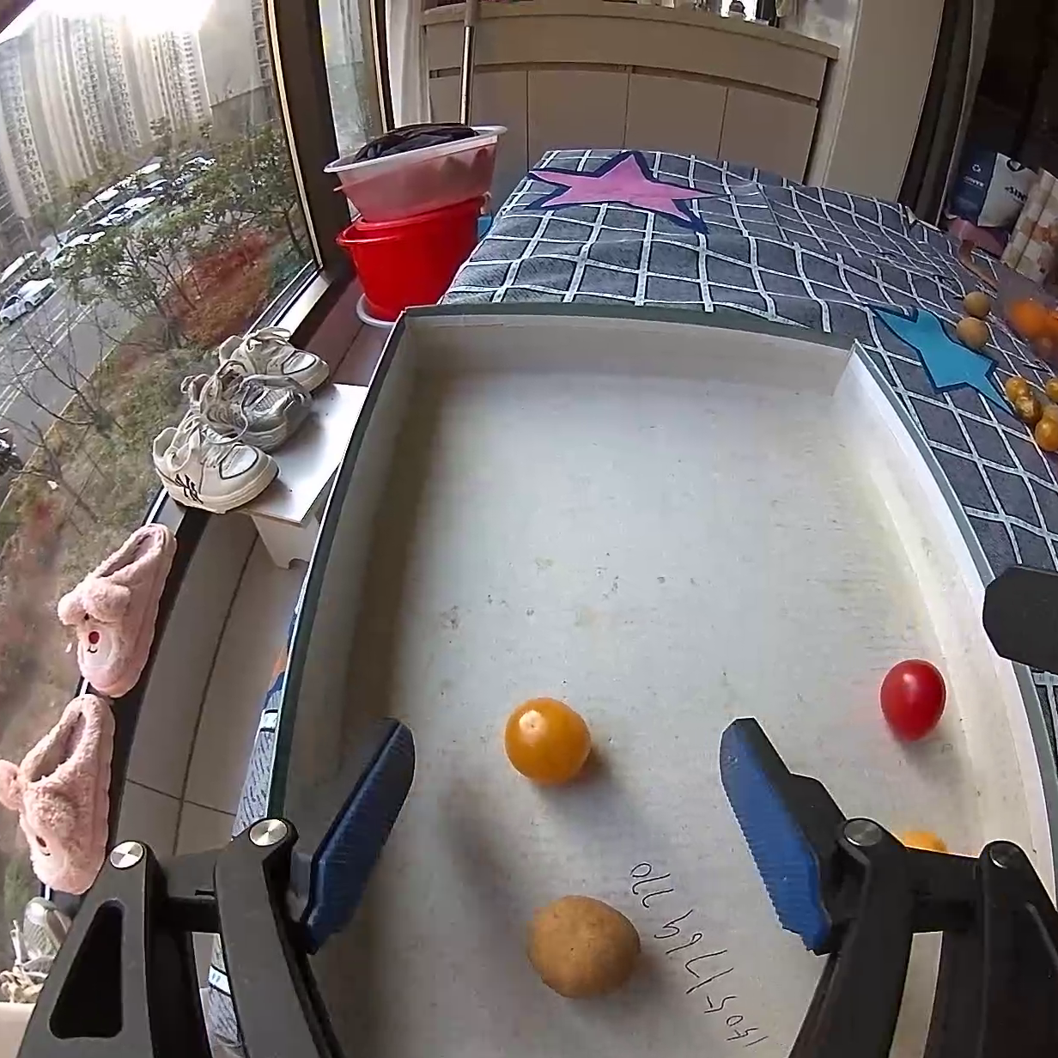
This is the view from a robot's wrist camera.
[request] In terms of the image's left and right, which way does the red tomato at <911, 691> go to reach the orange tomato at <544, 734>?
[reply] Left
[request] To end up at the orange tomato at <544, 734>, does the white tray at <677, 529> have to move farther from the camera or closer to it?
[reply] Closer
[request] Someone wants to drag the red tomato at <911, 691> to the white tray at <677, 529>. Do they drag it right or left in the picture?
[reply] Left
[request] Ignoring horizontal offset, is the white tray at <677, 529> down or up from the orange tomato at <544, 734> in the frame?
[reply] Up
[request] with the red tomato at <911, 691> as reference, is the white tray at <677, 529> up or down in the image
[reply] Up
[request] Is the orange tomato at <544, 734> wider than 50 mm across? True or false?
[reply] False
